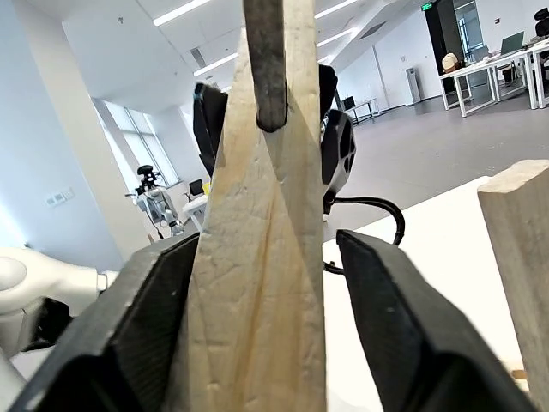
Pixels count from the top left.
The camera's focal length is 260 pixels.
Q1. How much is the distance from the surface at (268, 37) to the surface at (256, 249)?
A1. Straight line: 6.0 cm.

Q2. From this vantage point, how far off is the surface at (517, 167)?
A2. 12.5 cm from the camera.

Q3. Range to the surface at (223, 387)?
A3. About 7.1 cm from the camera.

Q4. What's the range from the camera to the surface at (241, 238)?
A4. Estimated at 8.2 cm.

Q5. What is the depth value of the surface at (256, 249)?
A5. It's roughly 8.0 cm from the lens.

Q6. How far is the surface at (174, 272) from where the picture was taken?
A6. The depth is 7.2 cm.

